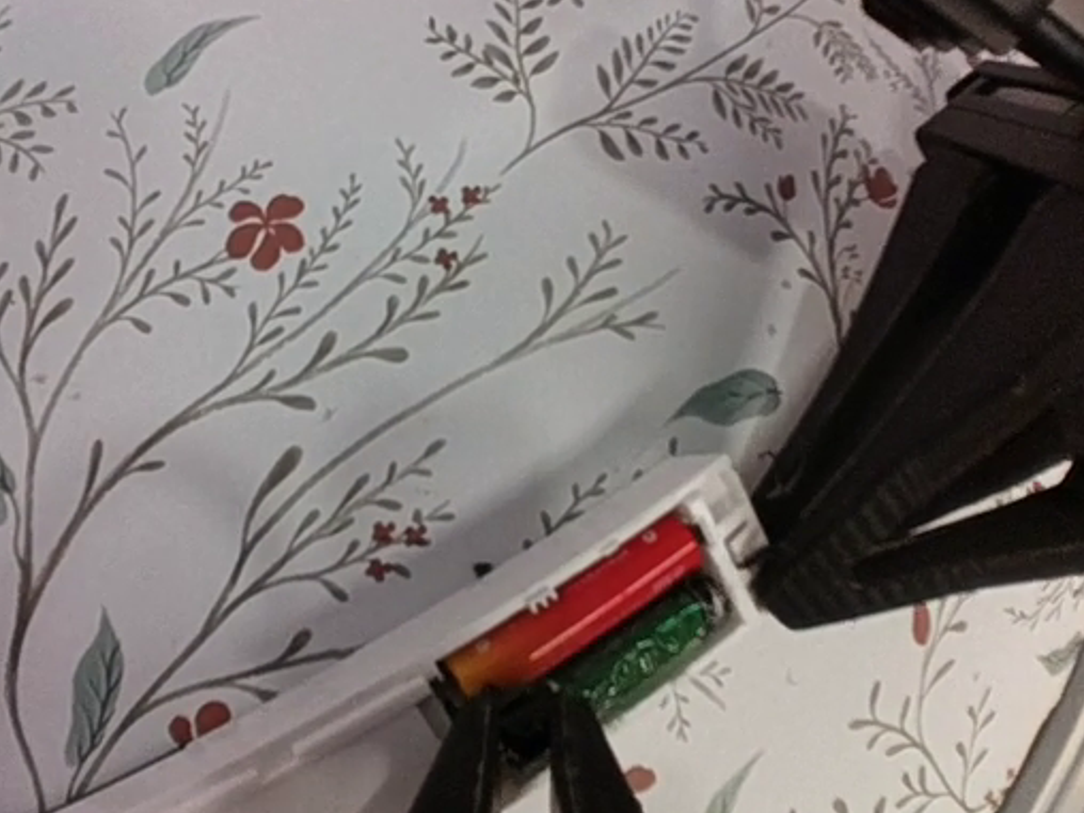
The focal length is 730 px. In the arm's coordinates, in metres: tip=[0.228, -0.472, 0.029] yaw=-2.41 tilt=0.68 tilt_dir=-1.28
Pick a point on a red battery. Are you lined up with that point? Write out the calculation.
Red battery: pixel (617, 587)
Going straight down, the gripper lands at: (526, 722)
Offset right in the picture ≈ 0.015 m
Offset up in the picture ≈ 0.019 m
Picture right, in the arm's axes = (cos(yaw), sin(yaw)) = (cos(-2.41), sin(-2.41)) = (-0.744, -0.668)
Picture up, in the arm's axes = (-sin(yaw), cos(yaw)) = (0.668, -0.744)
Move = offset right × picture right + offset up × picture up = 0.015 × (-0.744, -0.668) + 0.019 × (0.668, -0.744) = (0.002, -0.024) m
New position = tip + move = (0.228, -0.472) + (0.002, -0.024) = (0.230, -0.496) m
Length of the move = √(0.002² + (-0.024)²) = 0.024 m
Lined up (within 0.02 m)? 0.024 ≥ 0.02, so no
